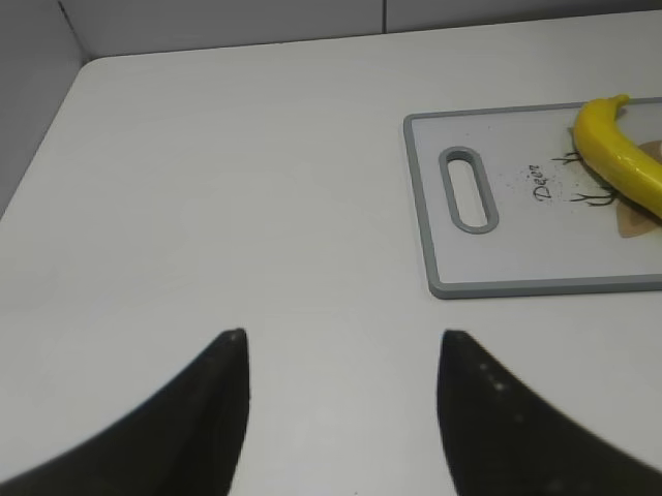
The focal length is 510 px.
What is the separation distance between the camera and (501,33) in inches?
25.26

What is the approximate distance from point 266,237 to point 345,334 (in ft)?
0.399

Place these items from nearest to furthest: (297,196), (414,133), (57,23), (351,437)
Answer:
(351,437)
(297,196)
(414,133)
(57,23)

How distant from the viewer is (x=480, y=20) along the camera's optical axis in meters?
0.667

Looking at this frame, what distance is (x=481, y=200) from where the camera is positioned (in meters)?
0.455

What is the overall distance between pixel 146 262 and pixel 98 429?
142 millimetres

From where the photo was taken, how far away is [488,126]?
1.690 feet

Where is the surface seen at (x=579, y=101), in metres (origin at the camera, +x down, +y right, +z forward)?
(-0.138, 0.259, 0.538)

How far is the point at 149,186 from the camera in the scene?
504 mm

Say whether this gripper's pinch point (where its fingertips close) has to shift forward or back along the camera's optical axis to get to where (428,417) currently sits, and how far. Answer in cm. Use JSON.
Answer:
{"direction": "forward", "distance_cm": 21.6}

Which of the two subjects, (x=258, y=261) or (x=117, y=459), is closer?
(x=117, y=459)

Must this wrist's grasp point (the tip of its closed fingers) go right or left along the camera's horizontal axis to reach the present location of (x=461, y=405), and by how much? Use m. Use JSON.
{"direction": "right", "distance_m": 0.023}

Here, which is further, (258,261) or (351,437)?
(258,261)

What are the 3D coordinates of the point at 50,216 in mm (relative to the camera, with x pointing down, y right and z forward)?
(-15, -270, 487)

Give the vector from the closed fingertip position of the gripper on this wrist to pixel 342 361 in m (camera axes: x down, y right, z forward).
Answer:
(0.060, 0.004, 0.247)

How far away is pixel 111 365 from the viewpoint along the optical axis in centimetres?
37.9

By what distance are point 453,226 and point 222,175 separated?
0.759ft

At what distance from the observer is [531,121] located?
515 mm

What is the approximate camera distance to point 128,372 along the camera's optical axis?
1.227ft

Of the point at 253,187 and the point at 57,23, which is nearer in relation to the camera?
the point at 253,187

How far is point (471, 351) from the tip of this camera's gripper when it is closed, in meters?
0.031

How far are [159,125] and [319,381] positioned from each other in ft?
1.180

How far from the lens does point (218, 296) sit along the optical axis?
41.2 cm

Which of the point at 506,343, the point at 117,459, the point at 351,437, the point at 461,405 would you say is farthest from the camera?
the point at 506,343

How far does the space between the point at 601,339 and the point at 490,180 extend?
6.57 inches

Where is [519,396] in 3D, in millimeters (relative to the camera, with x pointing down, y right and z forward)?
(28, 32, 87)

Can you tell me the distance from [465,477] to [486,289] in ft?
0.997
